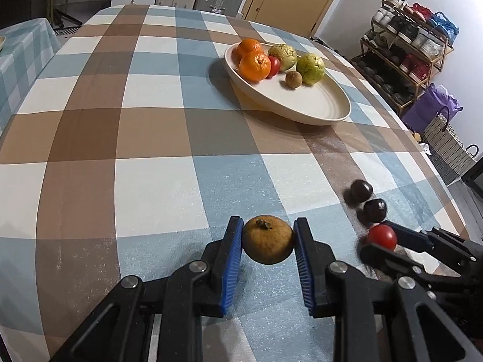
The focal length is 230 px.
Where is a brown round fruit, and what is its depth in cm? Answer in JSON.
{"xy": [269, 244], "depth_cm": 10.6}
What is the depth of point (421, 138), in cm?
117.8
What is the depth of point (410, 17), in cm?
132.2
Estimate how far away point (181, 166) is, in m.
0.195
